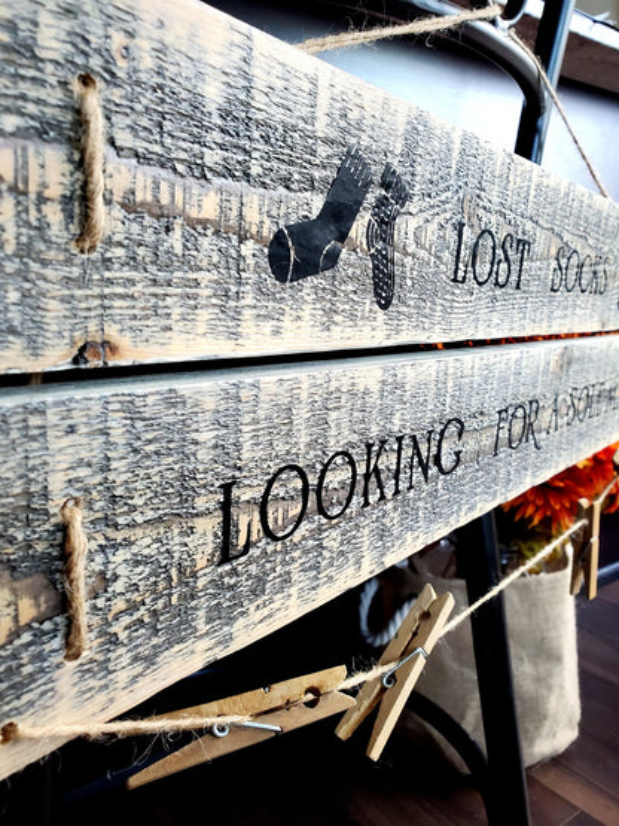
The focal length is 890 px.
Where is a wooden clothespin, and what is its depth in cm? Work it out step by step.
Position in the image: (264, 722)
Opposite edges: (127, 782), (344, 677)
Span in the image = √((344 − 127)² + (782 − 677)²) = 241 px
Real span ≈ 7.7 cm
Depth = focal length × real span ÷ span in the image = 890 × 7.7 ÷ 241 = 28.4 cm
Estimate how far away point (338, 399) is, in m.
0.270
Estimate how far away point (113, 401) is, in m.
0.214
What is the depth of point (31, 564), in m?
0.206
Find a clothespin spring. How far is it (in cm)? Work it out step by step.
Position in the image: (247, 724)
Opposite edges: (212, 730), (280, 727)
Span in the image = √((280 − 212)² + (730 − 727)²) = 68 px
Real span ≈ 2.1 cm
Depth = focal length × real span ÷ span in the image = 890 × 2.1 ÷ 68 = 27.5 cm
